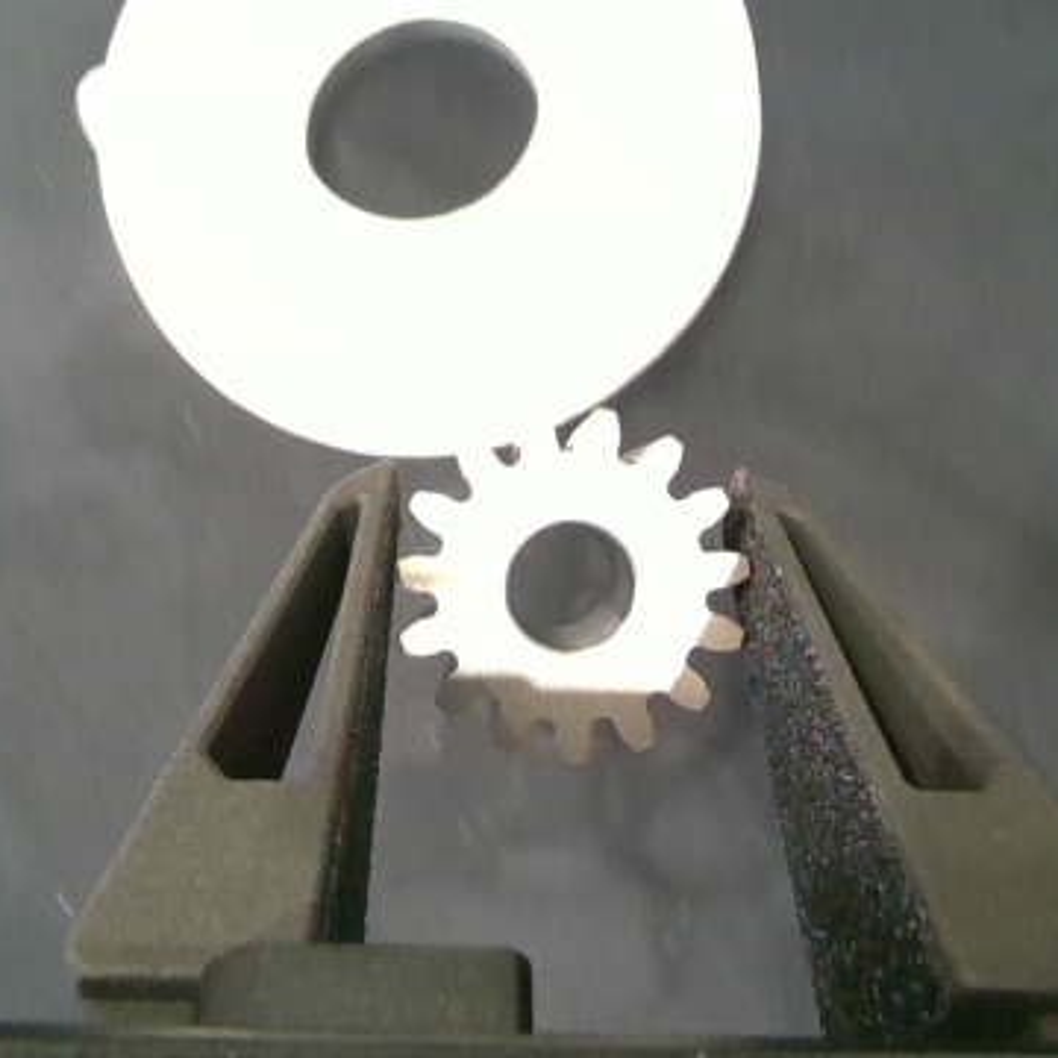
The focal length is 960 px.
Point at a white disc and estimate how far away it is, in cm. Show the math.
Position in the image: (407, 336)
Edges: (113, 227), (739, 227)
Size in pixels = 739 - 113 = 626 px
True size ≈ 13.0 cm
Depth = focal length × true size / size in pixels = 960 × 13.0 / 626 = 19.9 cm
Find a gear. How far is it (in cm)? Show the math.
Position in the image: (577, 483)
Edges: (520, 447), (623, 738)
Size in pixels = √((623 - 520)² + (738 - 447)²) = 309 px
True size ≈ 3.5 cm
Depth = focal length × true size / size in pixels = 960 × 3.5 / 309 = 10.9 cm
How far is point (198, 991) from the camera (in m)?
0.062
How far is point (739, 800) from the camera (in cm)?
18.9
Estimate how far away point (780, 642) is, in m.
0.101
